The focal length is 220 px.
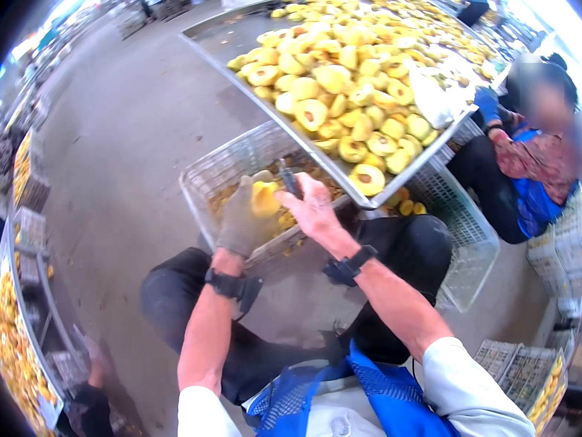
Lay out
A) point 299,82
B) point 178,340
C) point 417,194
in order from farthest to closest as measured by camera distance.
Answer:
point 417,194
point 299,82
point 178,340

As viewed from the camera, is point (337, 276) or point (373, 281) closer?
point (373, 281)

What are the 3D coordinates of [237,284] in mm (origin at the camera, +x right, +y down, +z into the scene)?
(-92, 110, 359)

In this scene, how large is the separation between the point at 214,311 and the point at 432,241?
405 mm

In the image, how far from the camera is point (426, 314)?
0.273 meters

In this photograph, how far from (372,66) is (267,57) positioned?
29.3 centimetres

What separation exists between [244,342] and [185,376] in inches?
5.96

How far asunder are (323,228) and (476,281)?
0.691 m

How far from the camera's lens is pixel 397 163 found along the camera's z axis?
1.525ft

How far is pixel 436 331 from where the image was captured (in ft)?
0.826

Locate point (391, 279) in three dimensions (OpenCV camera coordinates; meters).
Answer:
(0.156, 0.095, 0.316)

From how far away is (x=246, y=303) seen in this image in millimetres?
374

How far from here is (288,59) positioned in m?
0.477

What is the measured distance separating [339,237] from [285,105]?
354mm

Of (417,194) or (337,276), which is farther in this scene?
(417,194)

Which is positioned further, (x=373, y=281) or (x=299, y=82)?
(x=299, y=82)

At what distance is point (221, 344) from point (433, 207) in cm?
93.4

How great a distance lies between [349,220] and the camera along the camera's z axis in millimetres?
906

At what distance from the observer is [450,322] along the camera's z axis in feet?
2.310

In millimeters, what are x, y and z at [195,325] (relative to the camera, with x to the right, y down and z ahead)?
(-154, 167, 302)

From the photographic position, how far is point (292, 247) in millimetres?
880

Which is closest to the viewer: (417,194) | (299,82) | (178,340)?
(178,340)

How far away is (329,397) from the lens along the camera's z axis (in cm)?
27.8
